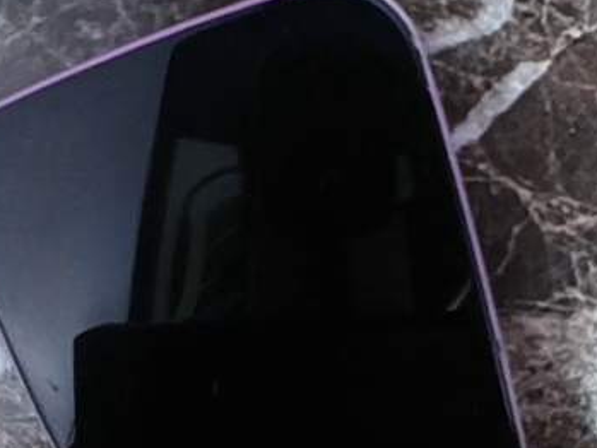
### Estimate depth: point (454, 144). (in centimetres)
7.9 centimetres

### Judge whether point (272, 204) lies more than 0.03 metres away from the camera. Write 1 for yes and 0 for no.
1

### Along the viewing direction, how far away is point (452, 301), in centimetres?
8.4 centimetres

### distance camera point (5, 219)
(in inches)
3.3 inches

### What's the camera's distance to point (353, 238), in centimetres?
8.2 centimetres

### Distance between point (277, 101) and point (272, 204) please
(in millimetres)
14 millimetres

